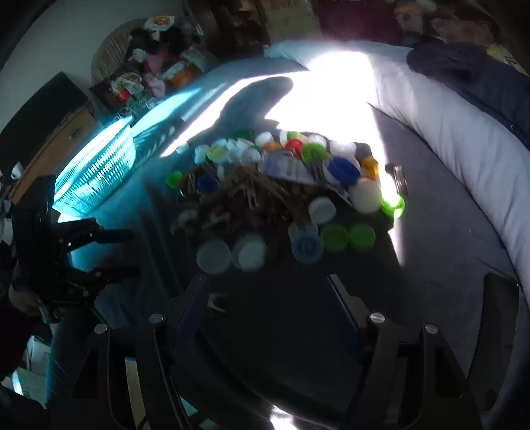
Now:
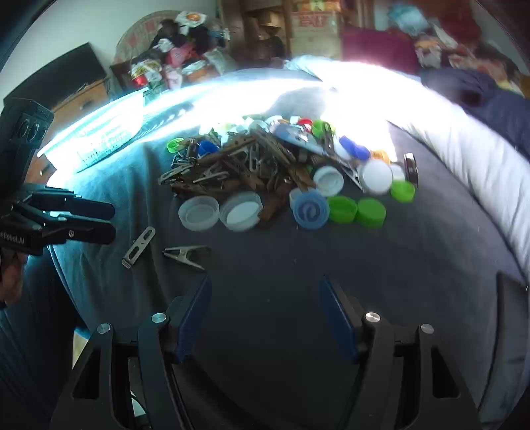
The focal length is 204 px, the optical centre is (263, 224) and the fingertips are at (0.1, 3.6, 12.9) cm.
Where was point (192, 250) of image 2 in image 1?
[217, 297]
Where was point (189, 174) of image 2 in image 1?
[197, 220]
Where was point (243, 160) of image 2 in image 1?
[242, 197]
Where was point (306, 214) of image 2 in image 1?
[304, 249]
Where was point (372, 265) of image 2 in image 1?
[361, 291]
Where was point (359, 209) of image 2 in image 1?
[351, 237]
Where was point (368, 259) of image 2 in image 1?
[358, 286]
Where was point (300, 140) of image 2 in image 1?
[291, 175]
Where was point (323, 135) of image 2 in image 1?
[312, 164]
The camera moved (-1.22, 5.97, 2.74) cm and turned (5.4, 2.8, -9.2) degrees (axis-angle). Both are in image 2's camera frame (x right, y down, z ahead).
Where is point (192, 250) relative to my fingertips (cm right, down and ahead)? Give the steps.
Same point in image 1: (217, 297)
Lens distortion: small
With the camera's turn undone = (217, 297) rotated by (-5.4, -2.8, 9.2) degrees = (191, 311)
Shift in y = 311 - 250 = 61 px
Pixels from centre = 311 - 224 = 87 px
Depth = (focal length × move down - pixels from centre × move ahead) / shift = (204 × 5.97 - 87 × 2.74) / 61 = (1217.88 - 238.38) / 61 = 979.5 / 61 = 16.1 cm
Right of the camera ≈ -5.9 cm
Down from the camera ≈ 2.2 cm
From the fingertips = (right, down, depth) - fingertips = (-5.9, 2.2, 16.1) - (0.1, 3.6, 12.9) = (-6.0, -1.4, 3.2) cm
Is that point where the fingertips would close? no
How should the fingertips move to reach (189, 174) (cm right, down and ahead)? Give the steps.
Same point in image 1: (197, 220)
Lens distortion: small
With the camera's turn undone = (197, 220) rotated by (-5.4, -2.8, 9.2) degrees = (186, 228)
Shift in y = 228 - 174 = 54 px
Pixels from centre = 228 - 224 = 4 px
Depth = (focal length × move down - pixels from centre × move ahead) / shift = (204 × 5.97 - 4 × 2.74) / 54 = (1217.88 - 10.96) / 54 = 1206.92 / 54 = 22.4 cm
Right of the camera ≈ -8.7 cm
Down from the camera ≈ -5.9 cm
From the fingertips = (right, down, depth) - fingertips = (-8.7, -5.9, 22.4) - (0.1, 3.6, 12.9) = (-8.8, -9.5, 9.5) cm
Is that point where the fingertips would close? no
